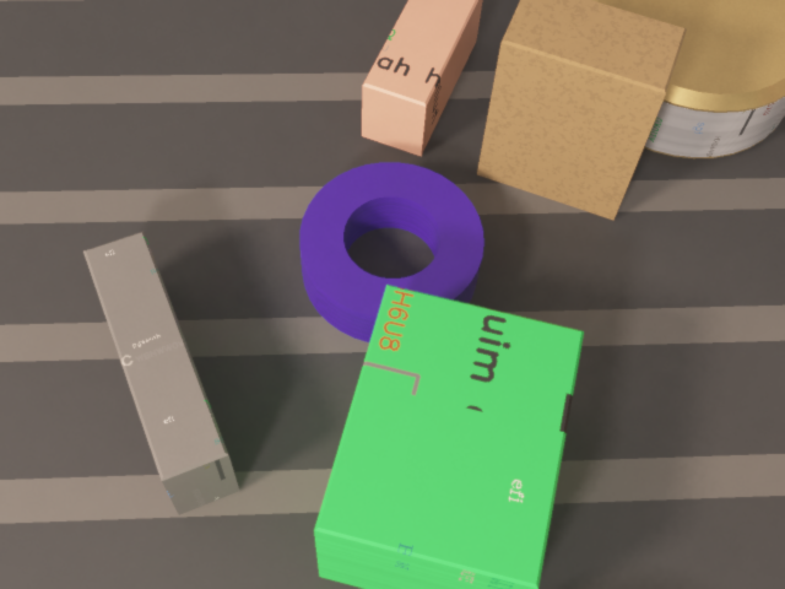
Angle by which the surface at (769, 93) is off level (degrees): 45
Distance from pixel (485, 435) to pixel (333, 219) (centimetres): 10.2
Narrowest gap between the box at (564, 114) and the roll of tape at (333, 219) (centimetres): 2.0
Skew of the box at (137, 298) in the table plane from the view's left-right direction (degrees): 66
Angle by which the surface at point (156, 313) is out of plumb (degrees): 90
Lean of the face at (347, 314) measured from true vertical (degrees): 1
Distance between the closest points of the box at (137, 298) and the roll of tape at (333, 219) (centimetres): 4.4
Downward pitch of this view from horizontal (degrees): 61
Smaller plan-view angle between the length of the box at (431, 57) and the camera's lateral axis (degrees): 68
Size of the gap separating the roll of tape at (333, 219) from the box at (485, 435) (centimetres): 0.5
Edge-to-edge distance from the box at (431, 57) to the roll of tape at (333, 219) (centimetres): 1.8
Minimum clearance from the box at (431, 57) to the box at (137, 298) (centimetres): 9.2
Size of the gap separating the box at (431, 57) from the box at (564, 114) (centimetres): 2.2
